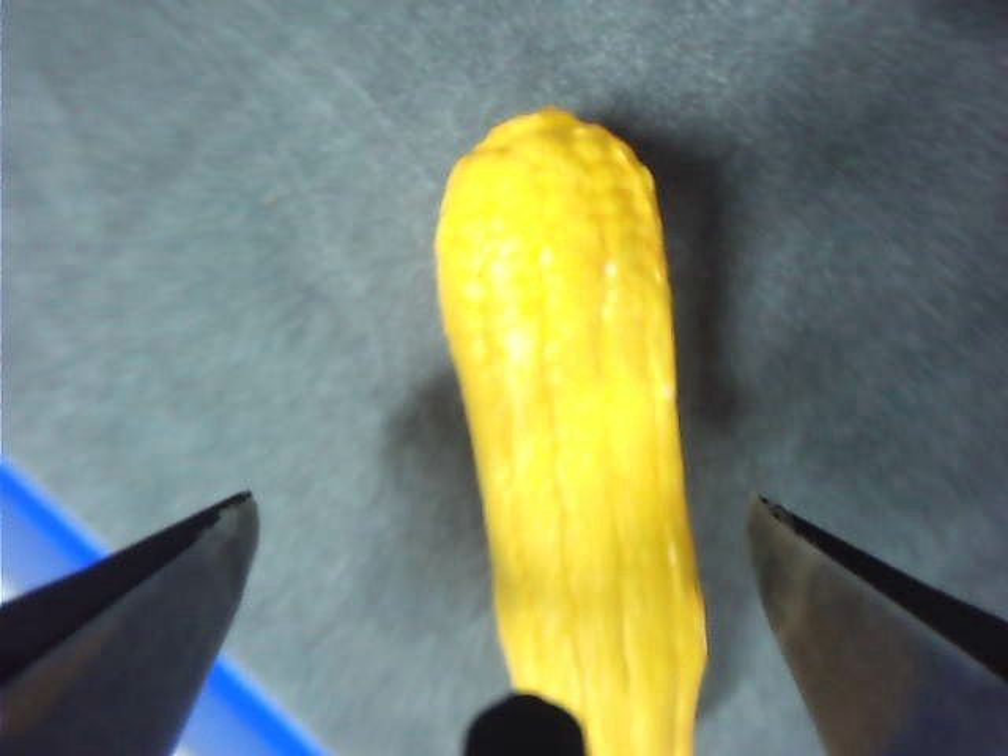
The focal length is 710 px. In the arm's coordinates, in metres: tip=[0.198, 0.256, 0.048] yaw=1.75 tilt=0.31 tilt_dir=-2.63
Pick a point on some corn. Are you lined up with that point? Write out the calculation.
Corn: pixel (575, 427)
Where the gripper would land: (522, 546)
Error right in the picture: about 0.009 m
Error up in the picture: about 0.022 m
Picture right, in the arm's axes = (cos(yaw), sin(yaw)) = (cos(1.75), sin(1.75)) = (-0.178, 0.984)
Picture up, in the arm's axes = (-sin(yaw), cos(yaw)) = (-0.984, -0.178)
Move = error right * picture right + error up * picture up = 0.009 * (-0.178, 0.984) + 0.022 * (-0.984, -0.178) = (-0.023, 0.005) m
Goal = tip + move = (0.198, 0.256) + (-0.023, 0.005) = (0.175, 0.261) m
Length of the move = sqrt((-0.023)^2 + 0.005^2) = 0.024 m
Lined up (within 0.02 m)? 0.024 >= 0.02, so no
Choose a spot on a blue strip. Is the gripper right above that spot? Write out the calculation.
Blue strip: pixel (254, 693)
Where the gripper would land: (522, 546)
Error right in the picture: about -0.070 m
Error up in the picture: about -0.054 m
Picture right, in the arm's axes = (cos(yaw), sin(yaw)) = (cos(1.75), sin(1.75)) = (-0.178, 0.984)
Picture up, in the arm's axes = (-sin(yaw), cos(yaw)) = (-0.984, -0.178)
Move = error right * picture right + error up * picture up = -0.070 * (-0.178, 0.984) + (-0.054) * (-0.984, -0.178) = (0.066, -0.059) m
Goal = tip + move = (0.198, 0.256) + (0.066, -0.059) = (0.264, 0.197) m
Length of the move = sqrt(0.066^2 + (-0.059)^2) = 0.089 m
Lined up (within 0.02 m)? 0.089 >= 0.02, so no
